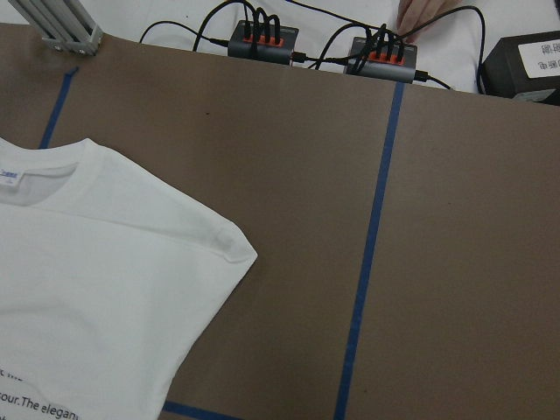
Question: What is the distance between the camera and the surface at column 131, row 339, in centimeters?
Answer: 41.9 cm

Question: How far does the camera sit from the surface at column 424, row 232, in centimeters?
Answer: 43.3 cm

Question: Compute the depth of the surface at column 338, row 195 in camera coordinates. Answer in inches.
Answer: 17.7 in

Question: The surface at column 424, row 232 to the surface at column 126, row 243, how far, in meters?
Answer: 0.325 m

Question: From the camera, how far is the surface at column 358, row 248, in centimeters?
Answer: 43.3 cm

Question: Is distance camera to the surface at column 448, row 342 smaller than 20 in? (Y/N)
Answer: Y

